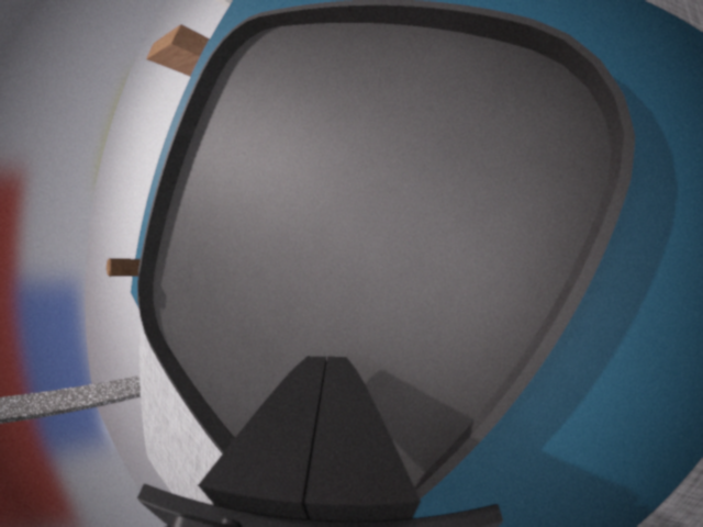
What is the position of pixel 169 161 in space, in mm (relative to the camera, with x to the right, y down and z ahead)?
(-141, -79, 192)

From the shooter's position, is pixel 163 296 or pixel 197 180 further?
pixel 163 296

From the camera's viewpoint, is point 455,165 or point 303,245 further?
point 303,245

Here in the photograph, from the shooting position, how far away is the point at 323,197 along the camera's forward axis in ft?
0.42

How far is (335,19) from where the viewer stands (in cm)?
12.3

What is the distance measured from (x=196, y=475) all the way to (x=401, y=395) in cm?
26.4

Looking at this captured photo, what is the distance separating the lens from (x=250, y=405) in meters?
0.16

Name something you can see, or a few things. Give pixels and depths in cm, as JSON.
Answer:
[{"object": "tray", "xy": [382, 214], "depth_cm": 11.4}, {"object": "cylinder", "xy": [122, 267], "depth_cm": 21.1}]

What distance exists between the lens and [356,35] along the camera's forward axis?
12.1 cm

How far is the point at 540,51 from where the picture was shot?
0.08 m

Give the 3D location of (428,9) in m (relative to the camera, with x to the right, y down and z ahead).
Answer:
(0.032, -0.104, 0.088)

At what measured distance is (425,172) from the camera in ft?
0.35

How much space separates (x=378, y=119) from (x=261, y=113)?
3.09 inches

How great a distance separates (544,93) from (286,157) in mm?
120

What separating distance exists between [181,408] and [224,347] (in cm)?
12.1

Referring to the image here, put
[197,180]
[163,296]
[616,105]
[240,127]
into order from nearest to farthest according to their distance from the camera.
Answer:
[616,105], [240,127], [197,180], [163,296]

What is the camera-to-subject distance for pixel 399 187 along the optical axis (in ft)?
0.36

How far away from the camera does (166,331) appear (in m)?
0.21
